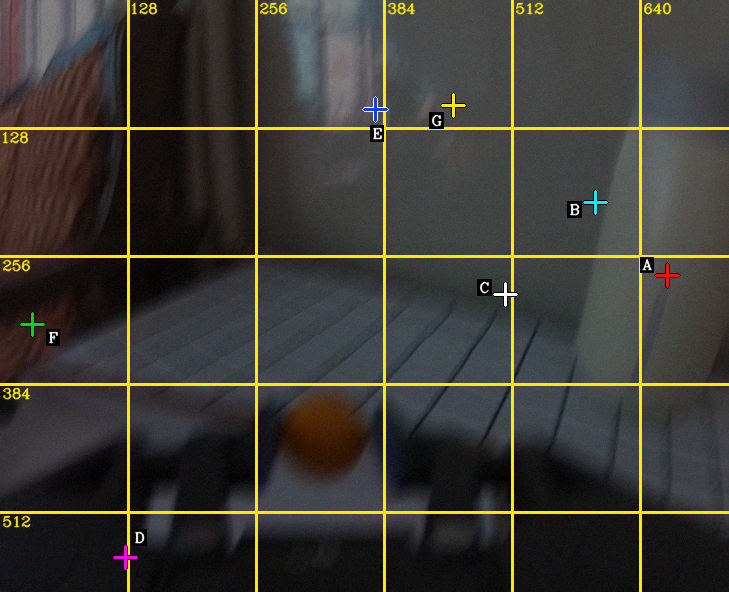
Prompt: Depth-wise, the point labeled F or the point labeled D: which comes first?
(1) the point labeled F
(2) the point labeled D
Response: 2

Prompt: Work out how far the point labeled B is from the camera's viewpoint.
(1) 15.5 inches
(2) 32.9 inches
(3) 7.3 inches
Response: 1

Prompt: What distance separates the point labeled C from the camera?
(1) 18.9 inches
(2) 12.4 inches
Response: 1

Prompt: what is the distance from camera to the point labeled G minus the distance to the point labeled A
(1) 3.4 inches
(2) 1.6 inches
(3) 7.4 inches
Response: 3

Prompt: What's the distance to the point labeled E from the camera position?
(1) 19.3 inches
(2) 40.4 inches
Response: 1

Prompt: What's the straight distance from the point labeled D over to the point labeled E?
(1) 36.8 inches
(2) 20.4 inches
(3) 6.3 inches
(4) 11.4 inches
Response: 2

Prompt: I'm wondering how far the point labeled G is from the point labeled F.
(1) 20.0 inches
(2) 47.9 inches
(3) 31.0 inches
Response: 3

